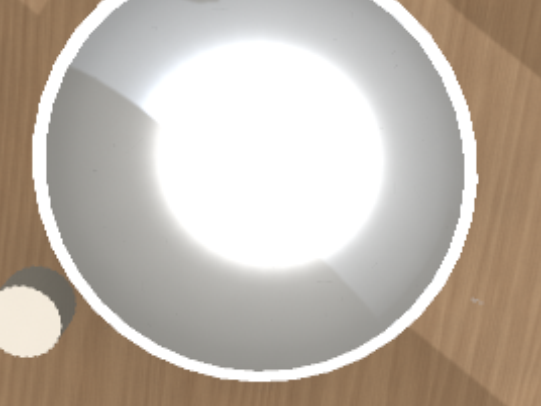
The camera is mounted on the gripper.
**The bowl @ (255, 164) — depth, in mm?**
The bowl @ (255, 164) sits about 304 mm away.

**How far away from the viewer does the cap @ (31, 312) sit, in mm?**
Its depth is about 307 mm.

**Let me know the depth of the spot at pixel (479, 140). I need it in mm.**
Looks like 301 mm.

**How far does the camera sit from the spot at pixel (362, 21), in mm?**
281 mm, roughly.

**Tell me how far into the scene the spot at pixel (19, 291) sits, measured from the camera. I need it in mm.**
Around 305 mm.

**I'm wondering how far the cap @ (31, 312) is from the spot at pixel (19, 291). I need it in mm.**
Somewhere around 6 mm.

